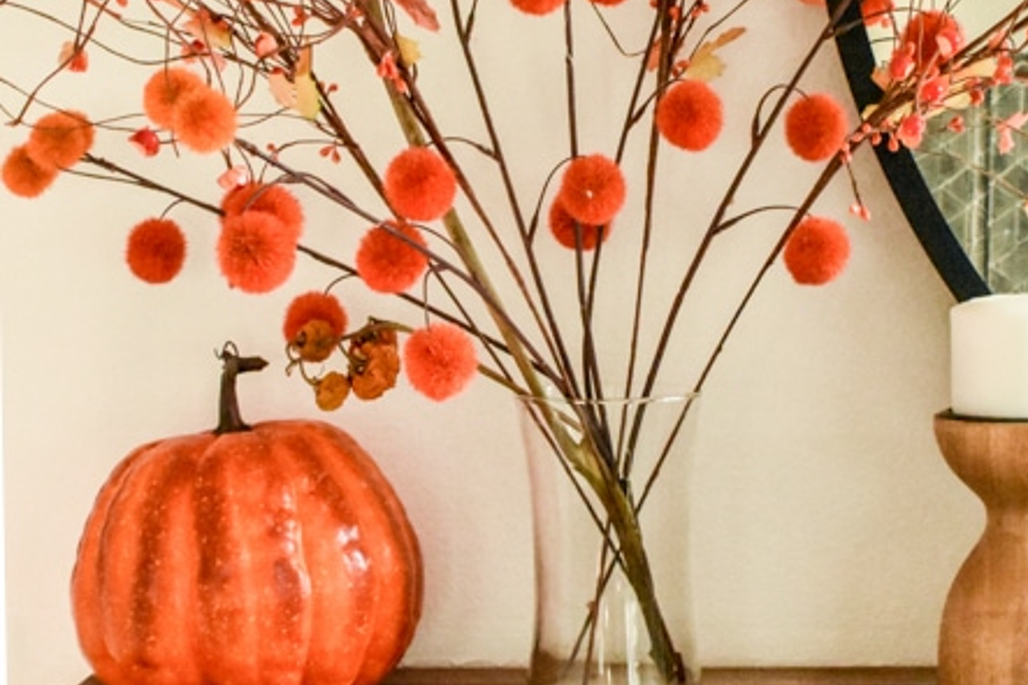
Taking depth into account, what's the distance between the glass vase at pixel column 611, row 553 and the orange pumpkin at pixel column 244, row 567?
0.7 ft

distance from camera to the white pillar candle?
4.6 ft

